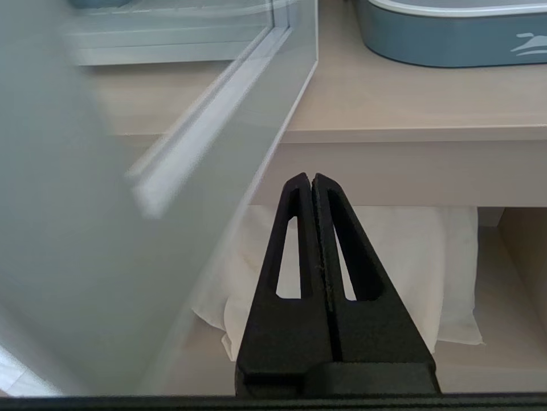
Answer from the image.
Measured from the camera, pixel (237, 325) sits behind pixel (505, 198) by 31.0 centimeters.
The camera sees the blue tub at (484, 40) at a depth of 38.0 centimeters.
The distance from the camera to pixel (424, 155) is 34.6 centimeters.
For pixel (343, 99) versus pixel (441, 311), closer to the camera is pixel (343, 99).
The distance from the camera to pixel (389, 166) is 35.9 centimeters.
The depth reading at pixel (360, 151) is 34.9 centimeters.
